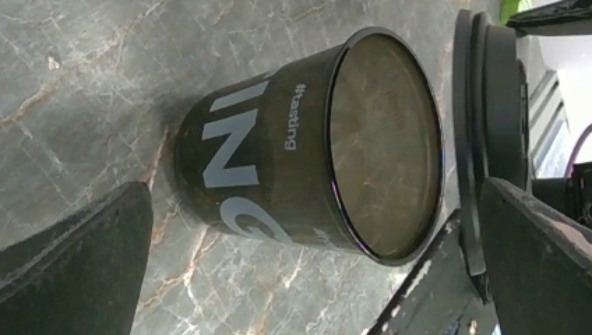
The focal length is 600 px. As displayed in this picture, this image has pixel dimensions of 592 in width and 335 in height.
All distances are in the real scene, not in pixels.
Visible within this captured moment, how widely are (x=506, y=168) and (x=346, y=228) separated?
0.056 meters

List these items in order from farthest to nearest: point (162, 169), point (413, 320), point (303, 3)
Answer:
point (413, 320) > point (303, 3) > point (162, 169)

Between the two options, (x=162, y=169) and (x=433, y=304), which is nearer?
(x=162, y=169)

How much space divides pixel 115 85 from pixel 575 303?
196mm

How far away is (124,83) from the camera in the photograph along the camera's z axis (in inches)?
9.66

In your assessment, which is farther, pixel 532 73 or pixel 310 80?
pixel 532 73

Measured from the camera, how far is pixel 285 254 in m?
0.319

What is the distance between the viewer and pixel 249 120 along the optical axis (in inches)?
8.86

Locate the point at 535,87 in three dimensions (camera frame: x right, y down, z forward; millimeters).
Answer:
(289, -97, 709)

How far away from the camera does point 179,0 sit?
270 millimetres

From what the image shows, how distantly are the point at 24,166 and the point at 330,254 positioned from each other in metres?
0.186

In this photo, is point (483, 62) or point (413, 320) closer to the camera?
point (483, 62)

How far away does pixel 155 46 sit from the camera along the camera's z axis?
10.17 inches

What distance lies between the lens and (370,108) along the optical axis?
0.221 metres

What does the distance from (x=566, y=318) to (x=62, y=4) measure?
201mm

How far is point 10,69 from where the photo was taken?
0.208m

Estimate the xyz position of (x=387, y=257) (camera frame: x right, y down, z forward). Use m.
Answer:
(0.033, 0.032, 0.217)

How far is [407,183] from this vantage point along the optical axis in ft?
0.778

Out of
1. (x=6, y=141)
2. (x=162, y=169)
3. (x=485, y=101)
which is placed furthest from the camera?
(x=162, y=169)

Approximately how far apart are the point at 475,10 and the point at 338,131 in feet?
1.367

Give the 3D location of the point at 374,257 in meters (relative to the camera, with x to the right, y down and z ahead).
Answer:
(0.027, 0.031, 0.210)

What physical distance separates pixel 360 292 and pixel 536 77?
0.463 m

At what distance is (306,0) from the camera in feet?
1.141
